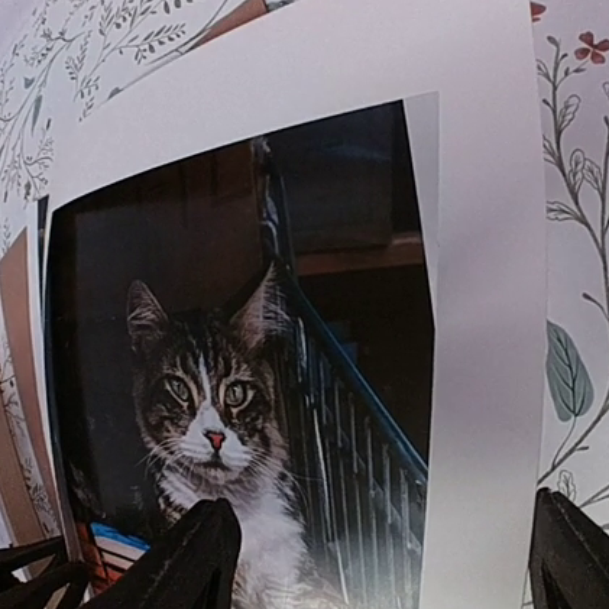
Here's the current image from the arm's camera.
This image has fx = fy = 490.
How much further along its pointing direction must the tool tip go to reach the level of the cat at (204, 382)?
100mm

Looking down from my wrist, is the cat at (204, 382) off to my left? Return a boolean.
True

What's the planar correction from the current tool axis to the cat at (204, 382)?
Left: 74mm, then down: 42mm

